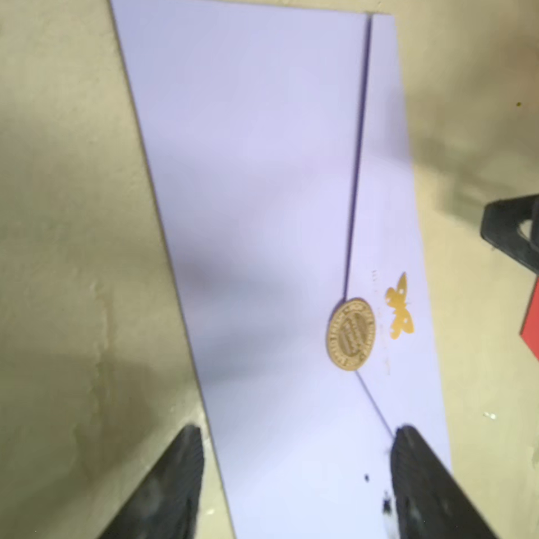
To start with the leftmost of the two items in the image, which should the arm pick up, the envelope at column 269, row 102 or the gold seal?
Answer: The envelope.
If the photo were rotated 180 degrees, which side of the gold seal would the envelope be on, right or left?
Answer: Right.
